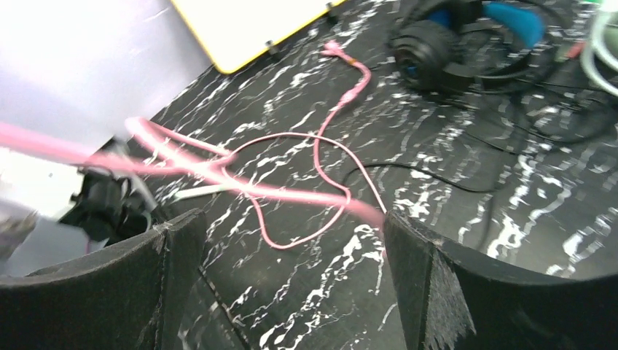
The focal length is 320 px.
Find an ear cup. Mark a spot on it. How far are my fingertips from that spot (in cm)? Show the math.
Where the fingertips would meet: pixel (292, 215), depth ≈ 14.9 cm
Ear cup: pixel (425, 45), depth ≈ 42.9 cm
Ahead = object depth - fingertip depth = 42.9 - 14.9 = 28.0 cm
Right of the fingertips ≈ 16.7 cm
Down from the fingertips ≈ -19.9 cm
Total distance = sqrt(ahead^2 + right^2 + down^2) = sqrt(28.0^2 + 16.7^2 + (-19.9)^2) = 38.2 cm
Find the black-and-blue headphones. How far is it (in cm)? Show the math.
Location: (441, 71)
Opposite edges: (390, 46), (533, 46)
Apparent size = 533 - 390 = 143 px
True size ≈ 18.9 cm
Distance = focal length * true size / apparent size = 320 * 18.9 / 143 = 42.3 cm
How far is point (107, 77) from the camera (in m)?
0.663
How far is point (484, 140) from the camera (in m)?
0.425
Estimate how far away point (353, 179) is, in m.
0.466
